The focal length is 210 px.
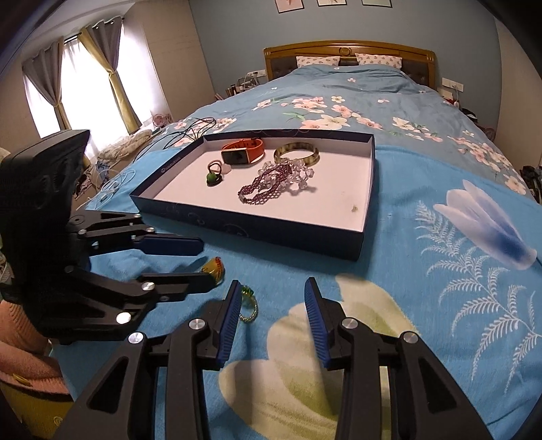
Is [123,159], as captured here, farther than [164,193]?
Yes

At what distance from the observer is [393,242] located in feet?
0.502

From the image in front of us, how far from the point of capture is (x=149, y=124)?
2067 millimetres

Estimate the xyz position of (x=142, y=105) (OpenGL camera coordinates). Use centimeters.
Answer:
(-163.6, 163.5, -186.7)

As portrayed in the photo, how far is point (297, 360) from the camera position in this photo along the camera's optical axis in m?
0.110

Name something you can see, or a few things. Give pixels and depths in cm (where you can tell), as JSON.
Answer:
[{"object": "orange smartwatch", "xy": [242, 151], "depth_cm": 26.9}, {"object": "blue floral blanket", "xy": [439, 270], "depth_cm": 12.4}, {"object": "dark blue tray", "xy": [257, 234], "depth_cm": 17.5}, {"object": "yellow-stone ring", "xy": [213, 266]}, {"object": "green-stone ring", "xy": [213, 173]}, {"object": "mottled bangle", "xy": [296, 152]}]

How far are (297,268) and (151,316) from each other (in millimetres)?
131

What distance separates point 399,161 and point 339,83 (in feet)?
3.967

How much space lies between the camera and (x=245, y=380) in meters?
0.105

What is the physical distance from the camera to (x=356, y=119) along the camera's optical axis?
1.747 feet

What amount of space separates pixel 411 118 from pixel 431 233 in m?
0.782

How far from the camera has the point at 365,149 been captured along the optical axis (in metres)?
0.246

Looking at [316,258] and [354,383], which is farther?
[316,258]

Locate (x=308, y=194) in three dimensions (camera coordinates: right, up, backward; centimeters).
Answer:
(3.8, 4.2, -21.3)

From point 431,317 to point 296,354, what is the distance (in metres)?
0.096

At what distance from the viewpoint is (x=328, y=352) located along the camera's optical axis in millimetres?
67

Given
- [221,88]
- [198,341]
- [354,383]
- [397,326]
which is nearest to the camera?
[354,383]

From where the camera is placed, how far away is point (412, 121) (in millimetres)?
588
